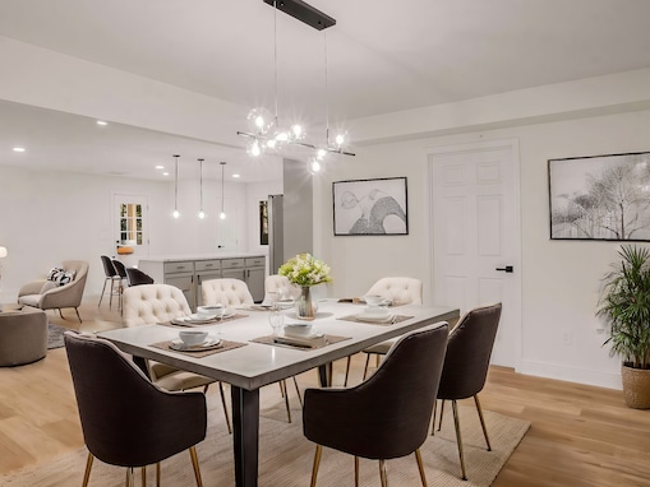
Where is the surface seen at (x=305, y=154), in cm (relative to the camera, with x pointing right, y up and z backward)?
(-23, 104, -562)

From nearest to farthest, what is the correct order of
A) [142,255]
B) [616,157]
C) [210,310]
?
[210,310], [616,157], [142,255]

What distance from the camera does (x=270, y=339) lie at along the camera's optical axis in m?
2.37

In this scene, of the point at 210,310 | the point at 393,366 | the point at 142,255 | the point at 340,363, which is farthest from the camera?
the point at 142,255

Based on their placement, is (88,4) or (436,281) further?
(436,281)

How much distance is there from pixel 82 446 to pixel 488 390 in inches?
119

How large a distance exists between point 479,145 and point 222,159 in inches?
163

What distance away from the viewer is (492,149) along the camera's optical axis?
185 inches

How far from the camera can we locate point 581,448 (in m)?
2.97

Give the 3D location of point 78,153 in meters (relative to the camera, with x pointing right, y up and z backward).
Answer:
(-3.54, 1.29, -6.69)

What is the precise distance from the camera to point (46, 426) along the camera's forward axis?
3128mm

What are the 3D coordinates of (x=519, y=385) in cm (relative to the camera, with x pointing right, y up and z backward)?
(163, -120, -419)

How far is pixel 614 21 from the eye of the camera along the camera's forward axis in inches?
113

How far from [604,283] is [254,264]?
5183 millimetres

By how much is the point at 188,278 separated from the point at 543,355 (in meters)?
4.54

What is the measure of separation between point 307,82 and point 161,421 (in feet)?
9.45

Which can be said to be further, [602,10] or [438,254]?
[438,254]

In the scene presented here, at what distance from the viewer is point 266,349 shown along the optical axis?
7.20 ft

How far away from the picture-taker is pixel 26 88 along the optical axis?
293 cm

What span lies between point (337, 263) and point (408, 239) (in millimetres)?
917

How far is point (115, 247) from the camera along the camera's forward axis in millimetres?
9530

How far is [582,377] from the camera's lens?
427cm

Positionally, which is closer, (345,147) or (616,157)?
(616,157)
